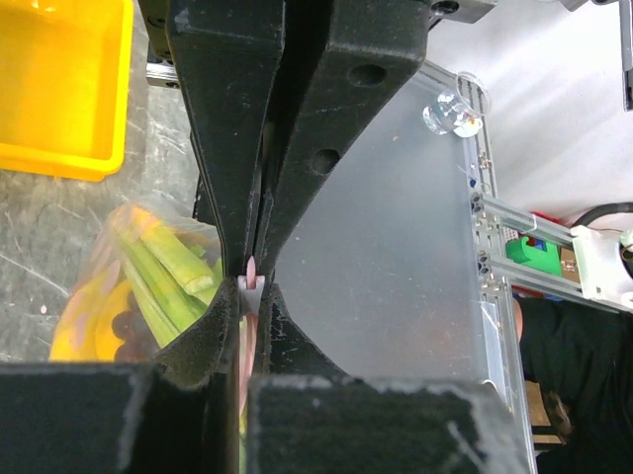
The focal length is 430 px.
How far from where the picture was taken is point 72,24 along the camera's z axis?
1.676 feet

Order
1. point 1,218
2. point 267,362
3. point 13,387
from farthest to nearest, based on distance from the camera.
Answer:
point 1,218 > point 267,362 > point 13,387

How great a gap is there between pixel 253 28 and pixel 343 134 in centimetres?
3.9

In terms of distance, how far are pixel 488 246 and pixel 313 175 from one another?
0.754m

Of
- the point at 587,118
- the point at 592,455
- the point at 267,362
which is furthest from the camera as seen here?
the point at 587,118

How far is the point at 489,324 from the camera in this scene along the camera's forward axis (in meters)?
0.744

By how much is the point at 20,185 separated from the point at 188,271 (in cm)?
36.0

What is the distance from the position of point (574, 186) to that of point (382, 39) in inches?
80.23

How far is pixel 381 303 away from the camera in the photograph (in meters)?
0.632

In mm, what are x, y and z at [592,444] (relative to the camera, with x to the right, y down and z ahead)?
(572, 434, 939)

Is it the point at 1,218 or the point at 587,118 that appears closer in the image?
the point at 1,218

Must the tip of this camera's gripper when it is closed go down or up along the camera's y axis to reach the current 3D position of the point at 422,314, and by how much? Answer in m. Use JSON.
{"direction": "down", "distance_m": 0.100}

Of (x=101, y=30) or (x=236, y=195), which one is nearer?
(x=236, y=195)

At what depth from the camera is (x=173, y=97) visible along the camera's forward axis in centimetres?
56.3

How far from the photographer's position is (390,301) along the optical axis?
64.3cm

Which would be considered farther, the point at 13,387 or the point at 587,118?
the point at 587,118

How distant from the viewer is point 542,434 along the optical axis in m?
1.028

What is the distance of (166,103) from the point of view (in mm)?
555

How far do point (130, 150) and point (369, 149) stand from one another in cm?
38.8

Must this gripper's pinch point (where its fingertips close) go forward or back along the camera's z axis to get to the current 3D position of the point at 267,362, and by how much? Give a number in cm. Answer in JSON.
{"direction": "back", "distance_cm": 6.8}

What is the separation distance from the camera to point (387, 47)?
8.5 cm

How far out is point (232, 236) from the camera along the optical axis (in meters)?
0.137

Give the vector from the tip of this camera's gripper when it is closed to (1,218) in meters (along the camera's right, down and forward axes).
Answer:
(-0.303, -0.037, 0.258)

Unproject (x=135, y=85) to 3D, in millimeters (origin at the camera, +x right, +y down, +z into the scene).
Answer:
(-237, -199, 538)

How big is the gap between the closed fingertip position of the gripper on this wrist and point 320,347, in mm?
427

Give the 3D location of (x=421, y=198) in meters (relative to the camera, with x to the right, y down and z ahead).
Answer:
(0.179, -0.065, 0.757)

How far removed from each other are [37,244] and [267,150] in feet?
1.324
